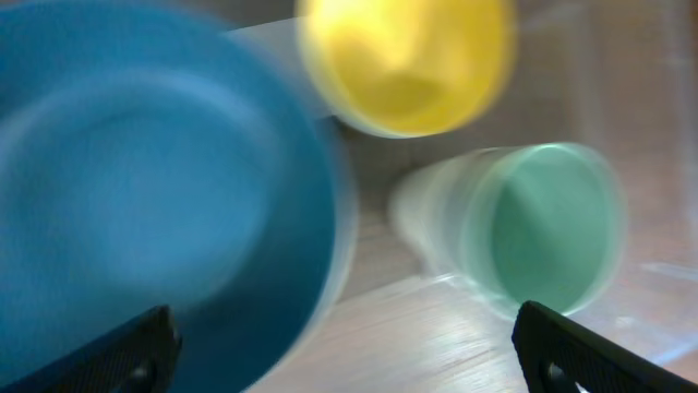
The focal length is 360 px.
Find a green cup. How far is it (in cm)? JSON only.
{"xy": [507, 214], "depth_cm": 18.9}
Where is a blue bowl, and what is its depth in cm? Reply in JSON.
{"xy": [176, 206], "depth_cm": 21.3}
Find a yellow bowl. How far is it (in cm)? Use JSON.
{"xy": [408, 60], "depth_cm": 24.4}
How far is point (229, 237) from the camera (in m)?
0.222
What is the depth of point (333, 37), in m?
0.229
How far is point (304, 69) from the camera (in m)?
0.250
